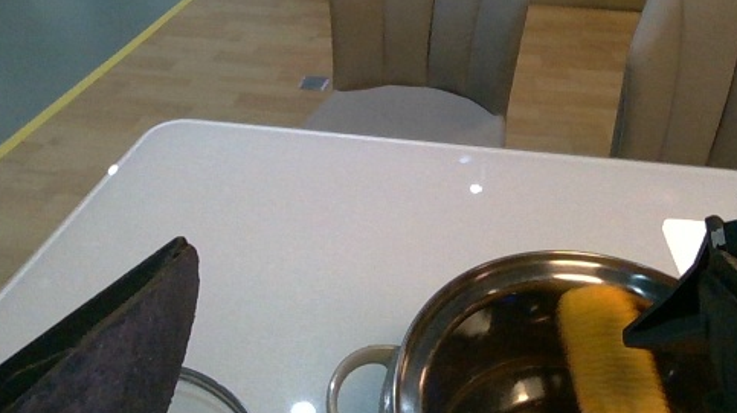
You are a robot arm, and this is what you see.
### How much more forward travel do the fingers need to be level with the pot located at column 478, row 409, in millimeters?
roughly 178 mm

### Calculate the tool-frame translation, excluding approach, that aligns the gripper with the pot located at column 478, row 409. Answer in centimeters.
right by 4.9 cm, then down by 28.4 cm

